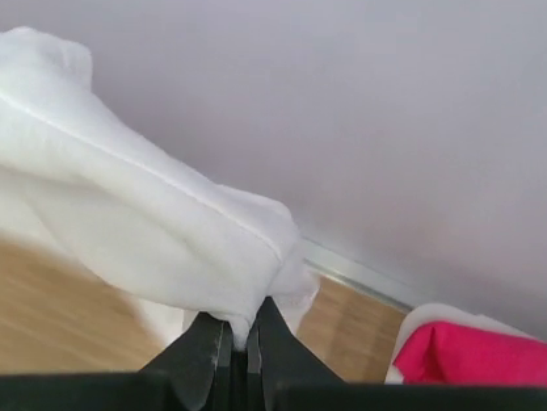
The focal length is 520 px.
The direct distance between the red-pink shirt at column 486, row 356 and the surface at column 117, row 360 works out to 31.0cm.
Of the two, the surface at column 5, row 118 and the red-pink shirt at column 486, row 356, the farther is the red-pink shirt at column 486, row 356.
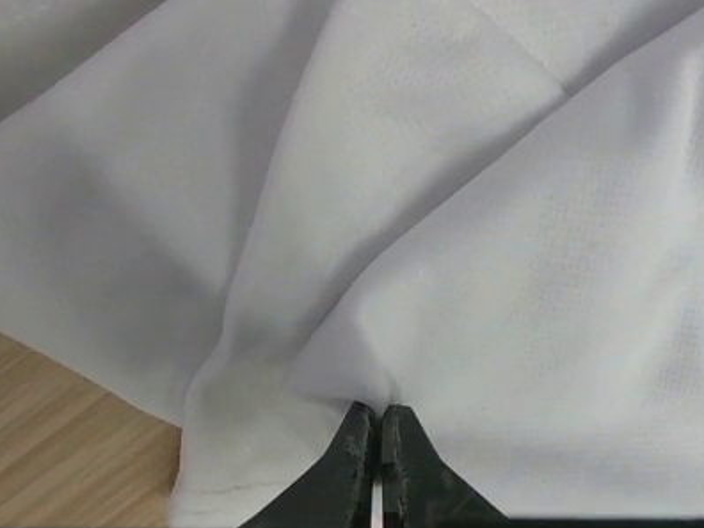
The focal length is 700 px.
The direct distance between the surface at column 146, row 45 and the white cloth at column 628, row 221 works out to 9.2cm.
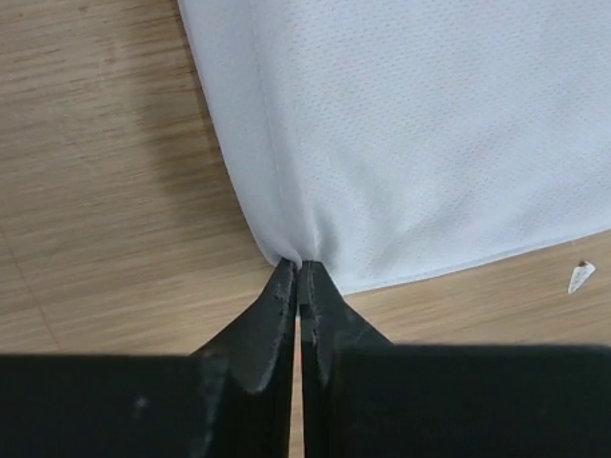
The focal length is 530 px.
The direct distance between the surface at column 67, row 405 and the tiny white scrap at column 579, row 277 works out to 19.3cm.
